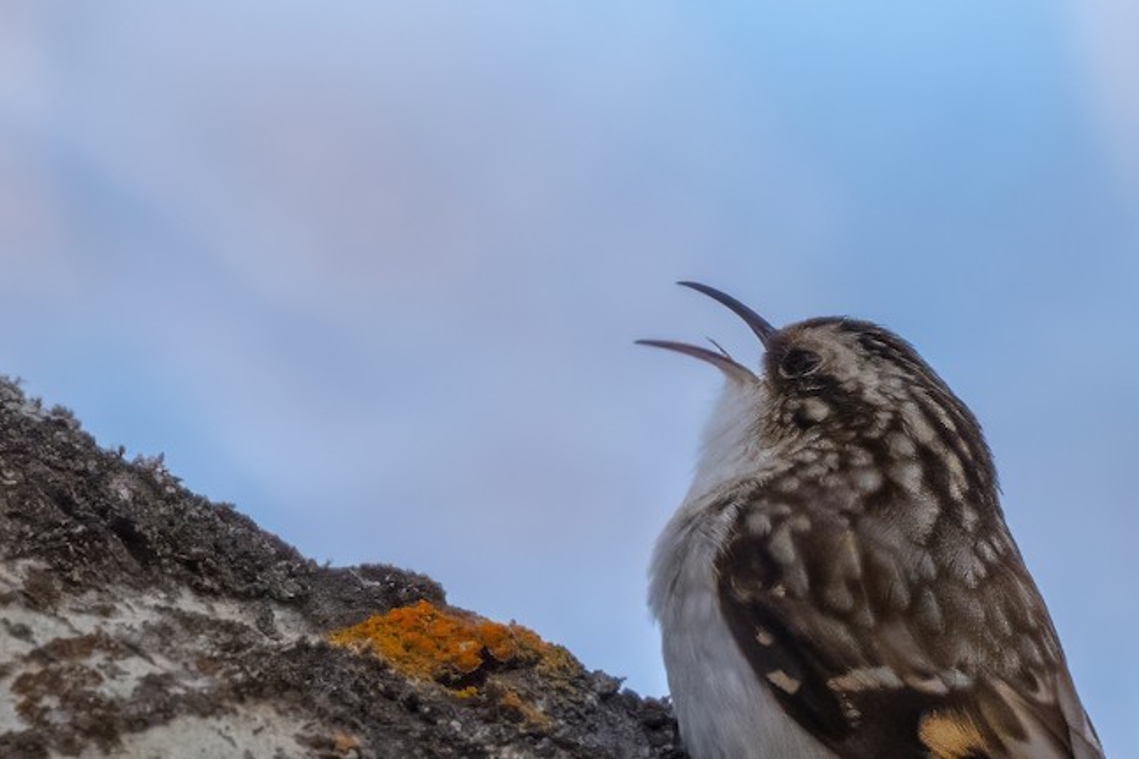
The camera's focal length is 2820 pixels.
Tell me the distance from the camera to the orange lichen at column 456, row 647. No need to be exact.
around 29 cm
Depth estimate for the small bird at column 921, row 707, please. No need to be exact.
around 33 cm
